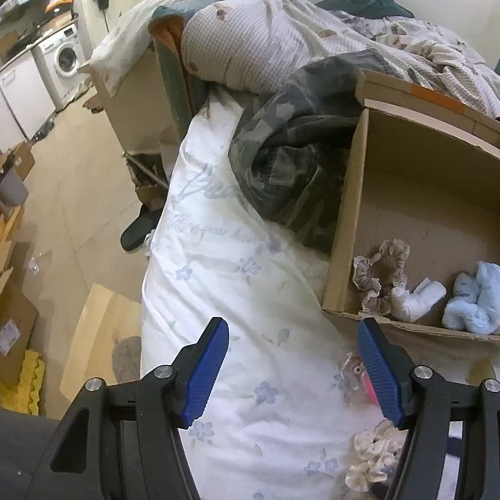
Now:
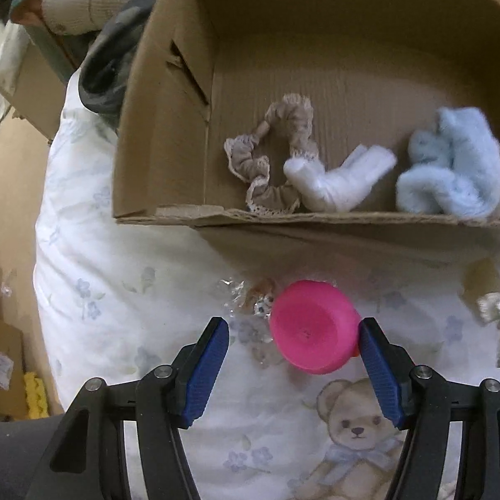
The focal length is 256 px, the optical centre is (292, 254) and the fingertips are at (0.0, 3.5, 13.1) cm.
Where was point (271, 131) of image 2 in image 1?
[380, 259]
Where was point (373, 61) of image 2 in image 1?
[446, 215]
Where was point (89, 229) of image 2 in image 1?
[230, 284]
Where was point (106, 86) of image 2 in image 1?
[259, 170]
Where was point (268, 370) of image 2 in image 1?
[350, 408]
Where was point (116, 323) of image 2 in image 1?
[244, 361]
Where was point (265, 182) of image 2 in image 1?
[376, 295]
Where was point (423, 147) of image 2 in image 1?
[463, 286]
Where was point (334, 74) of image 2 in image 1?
[422, 226]
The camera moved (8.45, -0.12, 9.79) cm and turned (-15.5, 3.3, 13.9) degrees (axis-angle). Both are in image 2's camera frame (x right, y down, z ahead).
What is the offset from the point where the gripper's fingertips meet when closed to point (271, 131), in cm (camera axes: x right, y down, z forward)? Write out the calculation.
Same point in image 1: (380, 259)
Lens distortion: too large to triangulate
Estimated depth: about 16.2 cm
Right of the camera: about -1.5 cm
Down from the camera: about -8.5 cm
Offset = (right, down, depth) - fingertips = (-1.5, -8.5, 16.2) - (0.0, 3.5, 13.1) = (-1.5, -12.0, 3.1) cm
Between the fingers? no
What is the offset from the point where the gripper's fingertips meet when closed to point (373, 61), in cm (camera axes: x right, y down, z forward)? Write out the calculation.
Same point in image 1: (446, 215)
Lens distortion: too large to triangulate
Estimated depth: about 16.7 cm
Right of the camera: about 7.0 cm
Down from the camera: about -16.7 cm
Offset = (right, down, depth) - fingertips = (7.0, -16.7, 16.7) - (0.0, 3.5, 13.1) = (7.0, -20.2, 3.6) cm
Between the fingers? no
